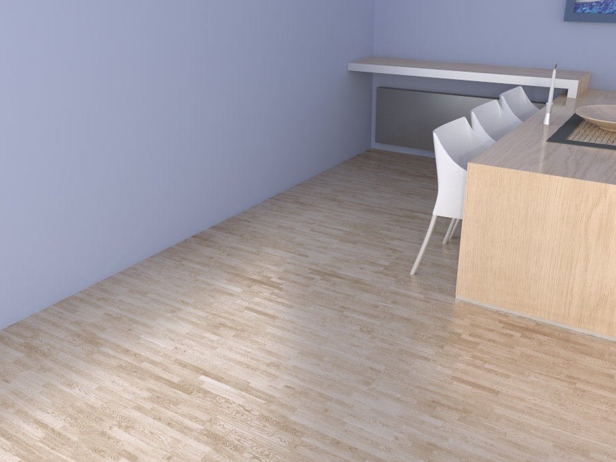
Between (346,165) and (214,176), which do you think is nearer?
(214,176)

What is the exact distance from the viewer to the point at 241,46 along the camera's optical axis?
12.6ft

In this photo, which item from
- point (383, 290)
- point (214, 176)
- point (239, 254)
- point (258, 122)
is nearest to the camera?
point (383, 290)

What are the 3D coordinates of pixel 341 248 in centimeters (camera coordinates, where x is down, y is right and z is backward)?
(11, 20, -362)

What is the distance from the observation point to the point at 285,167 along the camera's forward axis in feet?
14.9

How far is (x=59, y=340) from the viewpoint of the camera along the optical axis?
275cm

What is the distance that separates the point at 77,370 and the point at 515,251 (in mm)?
2010

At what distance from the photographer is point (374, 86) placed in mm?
5462

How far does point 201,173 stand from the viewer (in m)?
3.78

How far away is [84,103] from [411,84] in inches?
123

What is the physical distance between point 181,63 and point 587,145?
225 centimetres

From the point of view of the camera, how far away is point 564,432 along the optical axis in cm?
214

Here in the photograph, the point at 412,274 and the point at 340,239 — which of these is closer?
the point at 412,274

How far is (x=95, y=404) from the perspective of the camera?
7.65 feet

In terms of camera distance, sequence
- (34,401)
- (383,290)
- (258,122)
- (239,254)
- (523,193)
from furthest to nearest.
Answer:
(258,122)
(239,254)
(383,290)
(523,193)
(34,401)

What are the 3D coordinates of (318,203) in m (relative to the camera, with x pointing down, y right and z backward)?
(-0.20, 0.08, -4.34)

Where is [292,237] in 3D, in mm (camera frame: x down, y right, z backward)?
(43, -97, -3776)

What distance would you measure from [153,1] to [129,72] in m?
0.40

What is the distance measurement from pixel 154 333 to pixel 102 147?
3.35 ft

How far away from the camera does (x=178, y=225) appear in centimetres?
370

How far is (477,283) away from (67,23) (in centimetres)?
230

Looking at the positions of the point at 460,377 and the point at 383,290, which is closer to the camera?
the point at 460,377

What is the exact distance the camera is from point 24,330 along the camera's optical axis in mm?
2834
